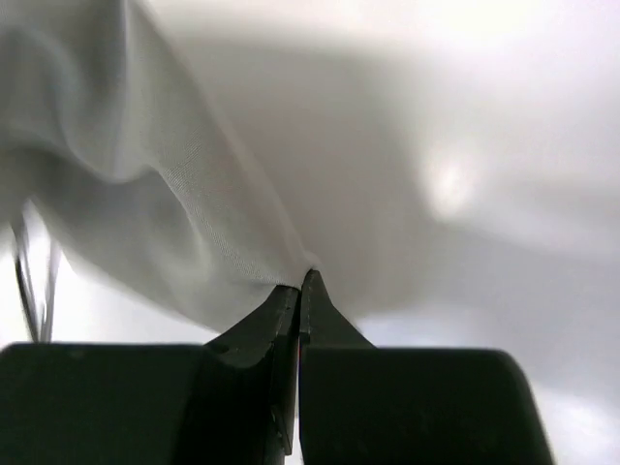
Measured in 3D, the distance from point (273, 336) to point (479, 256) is 164 mm.
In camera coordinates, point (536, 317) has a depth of 202 mm.
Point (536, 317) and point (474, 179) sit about 81 mm from each other.
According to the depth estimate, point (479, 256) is 212 mm from the camera.
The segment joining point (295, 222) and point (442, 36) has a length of 143 mm.
